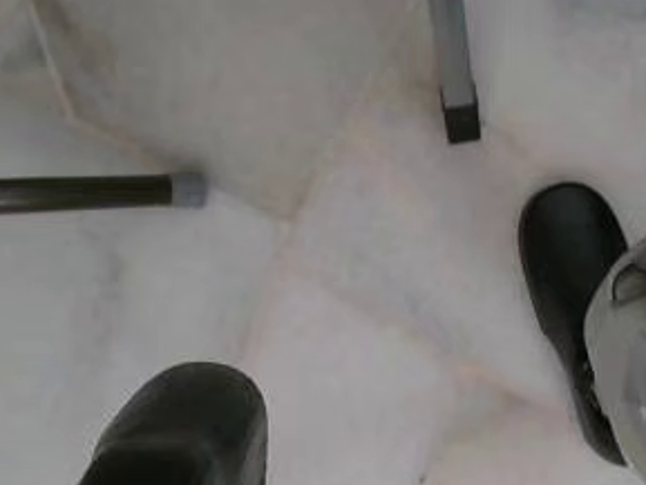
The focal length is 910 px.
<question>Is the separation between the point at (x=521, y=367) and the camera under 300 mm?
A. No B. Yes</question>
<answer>A</answer>
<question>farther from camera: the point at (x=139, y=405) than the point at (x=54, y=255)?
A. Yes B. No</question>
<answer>B</answer>
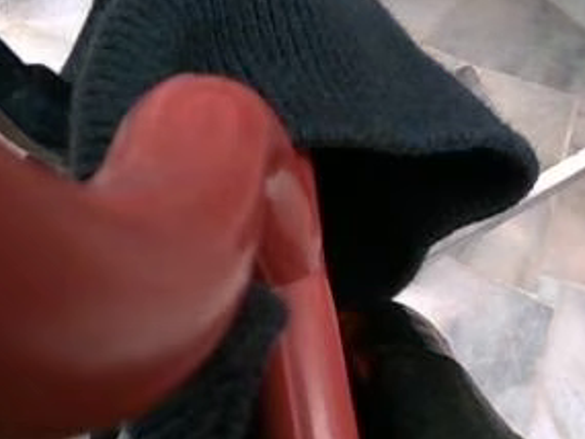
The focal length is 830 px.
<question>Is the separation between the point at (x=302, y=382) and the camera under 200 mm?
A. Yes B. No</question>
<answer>A</answer>
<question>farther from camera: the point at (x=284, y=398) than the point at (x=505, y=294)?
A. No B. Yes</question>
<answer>A</answer>
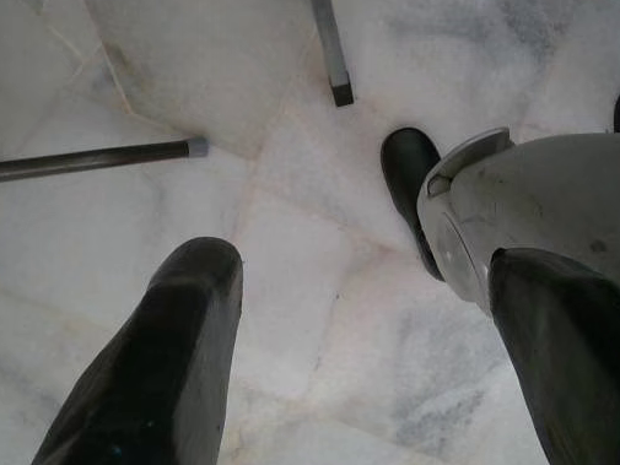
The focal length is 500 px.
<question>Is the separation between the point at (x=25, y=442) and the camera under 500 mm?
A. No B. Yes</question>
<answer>A</answer>
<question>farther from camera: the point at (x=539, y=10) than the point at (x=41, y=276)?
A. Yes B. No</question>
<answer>B</answer>
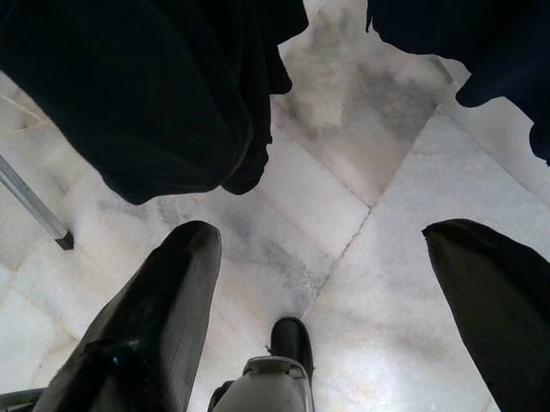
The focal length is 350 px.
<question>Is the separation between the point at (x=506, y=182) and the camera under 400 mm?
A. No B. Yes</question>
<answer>A</answer>
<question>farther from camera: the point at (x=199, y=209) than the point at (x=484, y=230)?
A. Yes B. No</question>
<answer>A</answer>
